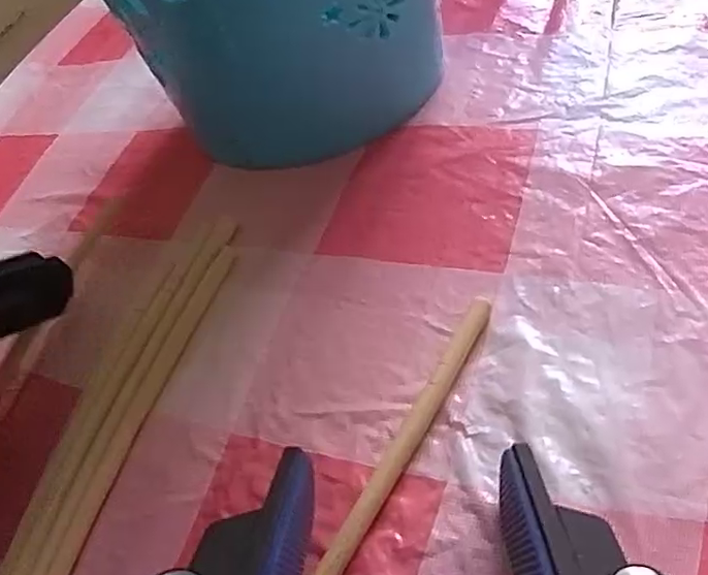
Query: How far is the point at (663, 134) to the point at (386, 192)? I need it in mm. Roughly is fine. Don't use digits.
Result: eighty-seven millimetres
Query: How far back from the lens is the point at (226, 99)? I need it in mm. Roughly is fine. Don't use digits.
Result: one hundred ninety millimetres
Query: distance camera the point at (193, 168)
I need it in mm. Roughly is fine. Don't use digits.
Result: two hundred twenty-seven millimetres
Query: Now determine: the point at (636, 292) or the point at (343, 265), which is farther from the camera?
Result: the point at (343, 265)
Query: Is the point at (663, 134) further back in the scene than the point at (501, 383)? (Y/N)
Result: Y
Query: Would you say the point at (386, 192) lies more than 100 millimetres from where the camera is? (Y/N)
Result: Y
Query: From the point at (193, 168), how far is the point at (343, 265)? I need it in mm. Roughly is fine. Don't use digits.
Result: eighty-four millimetres
